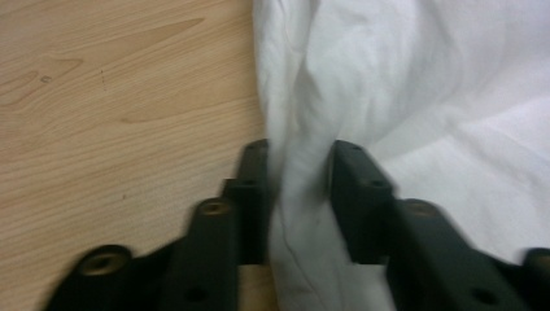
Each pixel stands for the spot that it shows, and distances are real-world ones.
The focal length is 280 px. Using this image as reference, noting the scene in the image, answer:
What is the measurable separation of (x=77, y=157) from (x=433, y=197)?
15.5 cm

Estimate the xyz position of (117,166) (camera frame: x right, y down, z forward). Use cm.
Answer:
(-7.3, 0.5, 13.0)

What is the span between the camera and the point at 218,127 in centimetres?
13.4

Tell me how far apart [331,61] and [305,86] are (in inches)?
0.63

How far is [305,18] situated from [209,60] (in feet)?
0.180

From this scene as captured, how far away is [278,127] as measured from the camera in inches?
4.47

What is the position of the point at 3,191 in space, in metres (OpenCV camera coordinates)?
(-0.127, 0.016, 0.130)

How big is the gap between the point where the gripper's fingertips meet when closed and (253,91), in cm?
4.8

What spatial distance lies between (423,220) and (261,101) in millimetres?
86

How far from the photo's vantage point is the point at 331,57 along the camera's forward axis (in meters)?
0.120

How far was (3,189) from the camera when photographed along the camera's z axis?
13.1cm

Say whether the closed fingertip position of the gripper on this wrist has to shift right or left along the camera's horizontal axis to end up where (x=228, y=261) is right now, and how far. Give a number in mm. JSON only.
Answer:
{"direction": "left", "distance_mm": 19}

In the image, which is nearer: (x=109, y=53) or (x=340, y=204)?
(x=340, y=204)

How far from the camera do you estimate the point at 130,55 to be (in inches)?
6.24

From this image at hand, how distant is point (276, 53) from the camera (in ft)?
0.428

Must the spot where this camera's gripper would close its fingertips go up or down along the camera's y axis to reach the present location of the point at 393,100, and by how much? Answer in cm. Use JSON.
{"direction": "up", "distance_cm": 2.4}

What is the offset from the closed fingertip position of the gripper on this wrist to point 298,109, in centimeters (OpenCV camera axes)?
(0.0, -2.1, 0.2)

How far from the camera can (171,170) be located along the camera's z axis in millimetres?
127

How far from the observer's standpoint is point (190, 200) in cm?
12.1

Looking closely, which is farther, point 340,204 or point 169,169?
point 169,169

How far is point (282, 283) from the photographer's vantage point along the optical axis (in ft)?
0.291

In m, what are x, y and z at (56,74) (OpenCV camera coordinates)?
(-0.124, -0.046, 0.158)

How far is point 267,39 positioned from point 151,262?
0.358 ft

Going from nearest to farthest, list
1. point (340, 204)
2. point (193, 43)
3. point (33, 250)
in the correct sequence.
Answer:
point (340, 204), point (33, 250), point (193, 43)

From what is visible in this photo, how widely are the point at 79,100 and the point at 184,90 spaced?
58 millimetres

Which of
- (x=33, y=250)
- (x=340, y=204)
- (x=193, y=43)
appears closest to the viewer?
(x=340, y=204)

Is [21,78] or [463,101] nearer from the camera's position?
[463,101]
